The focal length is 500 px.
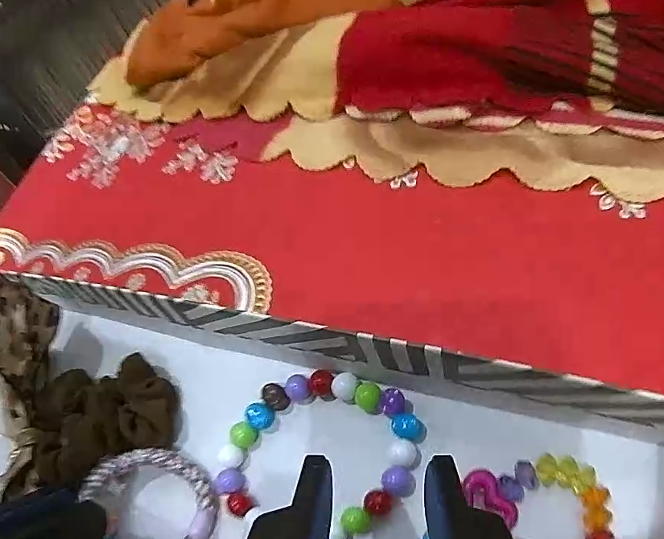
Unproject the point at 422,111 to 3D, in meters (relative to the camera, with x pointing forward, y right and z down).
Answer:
(0.240, 0.044, -0.081)

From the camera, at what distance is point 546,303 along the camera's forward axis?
0.571 feet

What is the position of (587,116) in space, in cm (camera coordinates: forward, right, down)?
(21.3, 12.2, -8.0)

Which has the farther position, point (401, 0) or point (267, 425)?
point (401, 0)

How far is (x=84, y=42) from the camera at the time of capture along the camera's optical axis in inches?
27.12

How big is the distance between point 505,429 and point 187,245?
176 millimetres

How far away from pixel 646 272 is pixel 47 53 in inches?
37.02

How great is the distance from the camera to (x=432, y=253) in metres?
0.200

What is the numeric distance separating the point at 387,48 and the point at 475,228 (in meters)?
0.113

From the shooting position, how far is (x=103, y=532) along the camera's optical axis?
0.494 feet

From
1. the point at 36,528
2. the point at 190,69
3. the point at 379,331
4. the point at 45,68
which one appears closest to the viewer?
the point at 36,528

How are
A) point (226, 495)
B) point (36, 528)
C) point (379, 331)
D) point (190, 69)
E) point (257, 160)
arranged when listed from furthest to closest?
1. point (190, 69)
2. point (257, 160)
3. point (379, 331)
4. point (226, 495)
5. point (36, 528)

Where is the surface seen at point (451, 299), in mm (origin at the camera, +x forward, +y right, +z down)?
(186, 46, 11)

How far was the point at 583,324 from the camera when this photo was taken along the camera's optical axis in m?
0.165

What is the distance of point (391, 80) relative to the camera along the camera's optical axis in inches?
9.72

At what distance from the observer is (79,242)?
285 mm

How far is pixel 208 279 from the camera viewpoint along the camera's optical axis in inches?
9.02

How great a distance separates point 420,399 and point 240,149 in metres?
0.178

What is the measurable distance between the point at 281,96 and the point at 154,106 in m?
0.122

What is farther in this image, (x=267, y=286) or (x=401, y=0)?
(x=401, y=0)

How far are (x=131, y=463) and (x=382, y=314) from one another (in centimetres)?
11.4

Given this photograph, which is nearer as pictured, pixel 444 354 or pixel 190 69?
pixel 444 354

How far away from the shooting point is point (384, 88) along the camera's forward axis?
250 millimetres
